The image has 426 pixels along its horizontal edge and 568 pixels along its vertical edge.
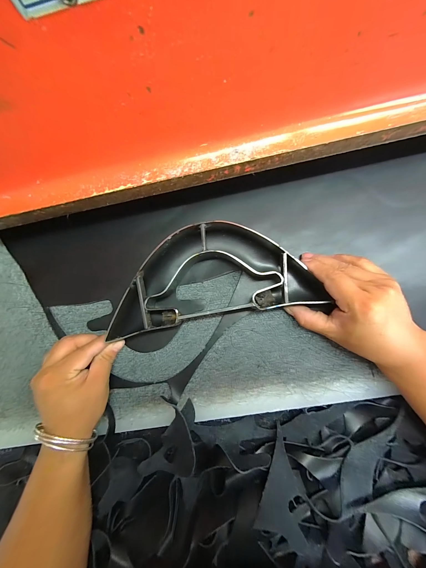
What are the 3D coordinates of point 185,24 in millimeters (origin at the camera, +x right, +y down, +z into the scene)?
(-17, -162, 137)

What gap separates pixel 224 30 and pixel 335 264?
0.220m

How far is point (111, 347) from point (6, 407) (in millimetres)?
163

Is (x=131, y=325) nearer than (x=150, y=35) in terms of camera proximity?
No

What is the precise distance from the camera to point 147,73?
160 millimetres

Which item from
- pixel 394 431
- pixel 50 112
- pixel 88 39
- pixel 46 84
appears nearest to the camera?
pixel 88 39

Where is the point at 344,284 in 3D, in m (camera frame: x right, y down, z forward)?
(0.128, 0.001, 0.213)

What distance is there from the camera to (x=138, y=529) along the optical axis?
0.854ft

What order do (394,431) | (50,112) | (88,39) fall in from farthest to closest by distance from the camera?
(394,431), (50,112), (88,39)

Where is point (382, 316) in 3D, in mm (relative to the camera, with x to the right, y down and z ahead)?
(155, 30, 200)

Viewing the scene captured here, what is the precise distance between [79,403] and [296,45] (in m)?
0.359

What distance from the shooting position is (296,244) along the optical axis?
0.283 m

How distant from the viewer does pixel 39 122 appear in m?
0.187

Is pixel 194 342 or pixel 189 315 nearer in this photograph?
pixel 189 315

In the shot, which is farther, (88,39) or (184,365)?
(184,365)

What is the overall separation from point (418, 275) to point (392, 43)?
0.232m

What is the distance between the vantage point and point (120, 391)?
279 millimetres

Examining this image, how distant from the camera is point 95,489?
271 mm

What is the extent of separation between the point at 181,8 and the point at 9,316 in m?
0.376

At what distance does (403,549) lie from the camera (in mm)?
229

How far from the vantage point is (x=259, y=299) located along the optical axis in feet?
0.859

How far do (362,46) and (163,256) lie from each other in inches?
10.11

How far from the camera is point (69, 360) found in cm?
23.5
